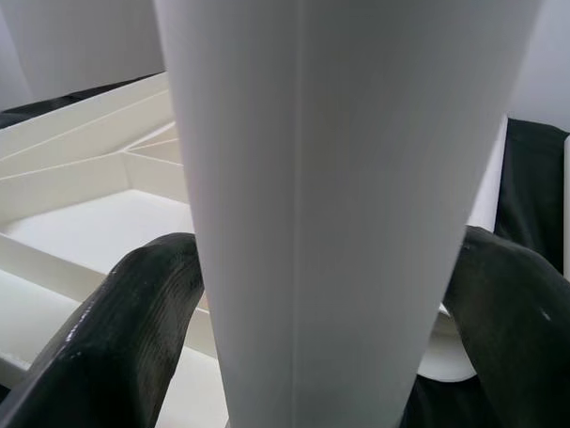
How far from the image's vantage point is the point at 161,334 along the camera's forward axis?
0.064 m

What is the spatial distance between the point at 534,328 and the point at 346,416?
0.036 m

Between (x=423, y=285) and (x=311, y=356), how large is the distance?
0.070ft

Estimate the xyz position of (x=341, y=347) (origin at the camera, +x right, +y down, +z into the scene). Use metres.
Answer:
(0.009, 0.021, 0.060)

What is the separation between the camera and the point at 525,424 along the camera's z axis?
6.1 cm

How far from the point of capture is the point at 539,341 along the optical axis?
0.199ft

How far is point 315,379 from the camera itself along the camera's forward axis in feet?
0.209

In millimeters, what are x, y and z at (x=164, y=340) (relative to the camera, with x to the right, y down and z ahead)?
(-20, 21, 64)

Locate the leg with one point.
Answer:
(336, 198)

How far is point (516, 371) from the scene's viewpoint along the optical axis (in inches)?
2.50

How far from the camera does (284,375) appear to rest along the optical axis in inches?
2.55

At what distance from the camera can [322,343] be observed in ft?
0.197

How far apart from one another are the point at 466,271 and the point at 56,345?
74 mm

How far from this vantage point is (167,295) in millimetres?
67

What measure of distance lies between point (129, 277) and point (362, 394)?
46 mm
